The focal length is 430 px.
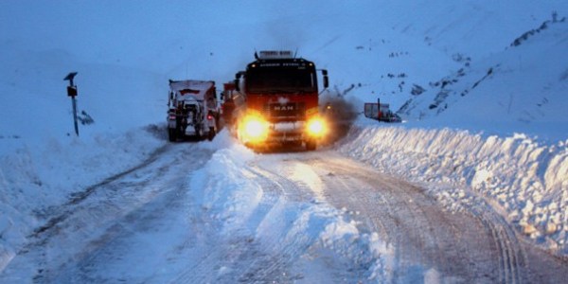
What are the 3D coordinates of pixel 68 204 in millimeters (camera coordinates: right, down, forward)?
(-3812, 1114, 7562)

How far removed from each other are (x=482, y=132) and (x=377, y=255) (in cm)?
620

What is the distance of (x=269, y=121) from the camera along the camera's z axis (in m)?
14.7

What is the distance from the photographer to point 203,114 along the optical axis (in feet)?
70.4

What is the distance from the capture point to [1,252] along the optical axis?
5.00 meters

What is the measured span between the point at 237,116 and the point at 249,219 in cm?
1234

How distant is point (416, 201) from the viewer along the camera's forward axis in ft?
24.5

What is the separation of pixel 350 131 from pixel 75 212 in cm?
1269

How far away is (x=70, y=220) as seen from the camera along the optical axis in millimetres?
6551

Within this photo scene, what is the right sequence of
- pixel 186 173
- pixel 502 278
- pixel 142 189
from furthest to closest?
pixel 186 173
pixel 142 189
pixel 502 278

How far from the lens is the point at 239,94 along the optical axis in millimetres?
16531

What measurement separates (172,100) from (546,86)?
1786 cm

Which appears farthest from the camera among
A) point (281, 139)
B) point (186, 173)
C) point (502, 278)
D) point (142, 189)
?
point (281, 139)

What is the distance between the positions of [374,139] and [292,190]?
7043 millimetres

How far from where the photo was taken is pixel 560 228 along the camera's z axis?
532 centimetres

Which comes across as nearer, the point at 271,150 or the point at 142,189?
the point at 142,189

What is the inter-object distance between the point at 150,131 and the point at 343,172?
571 inches

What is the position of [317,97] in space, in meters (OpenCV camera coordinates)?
(1.18, -1.54, 14.99)

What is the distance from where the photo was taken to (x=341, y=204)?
7195 mm

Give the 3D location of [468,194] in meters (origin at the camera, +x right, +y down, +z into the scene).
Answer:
(3.27, 0.93, 7.60)

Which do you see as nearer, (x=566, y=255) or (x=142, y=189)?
(x=566, y=255)

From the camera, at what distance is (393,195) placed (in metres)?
7.98
